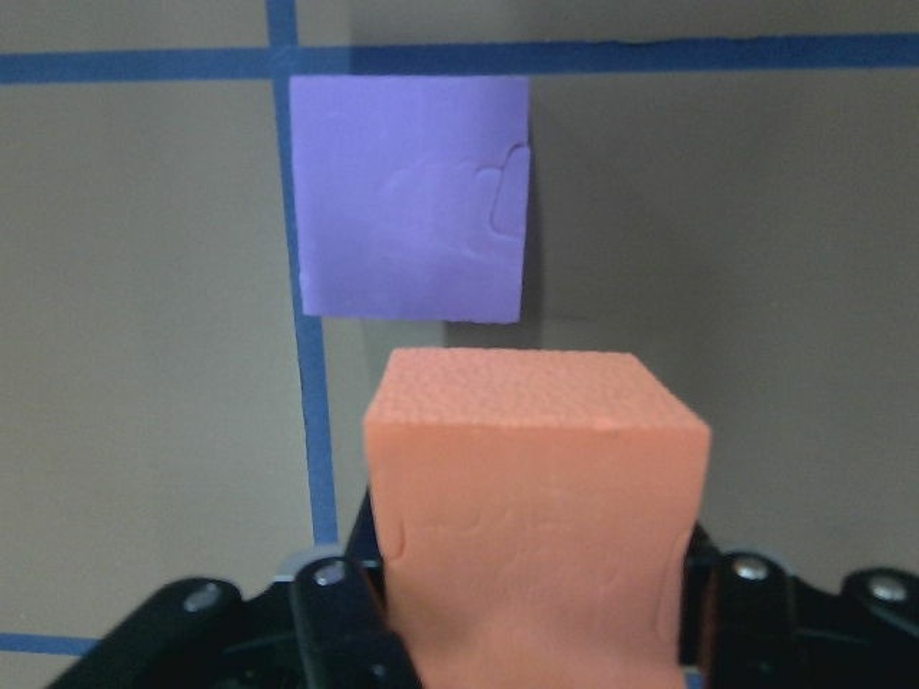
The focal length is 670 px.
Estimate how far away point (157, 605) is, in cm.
10.0
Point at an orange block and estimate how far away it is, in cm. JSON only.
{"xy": [537, 477], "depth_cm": 11.7}
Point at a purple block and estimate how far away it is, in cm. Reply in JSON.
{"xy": [412, 164], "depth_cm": 16.1}
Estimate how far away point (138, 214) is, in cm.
23.1
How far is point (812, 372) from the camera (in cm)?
23.2
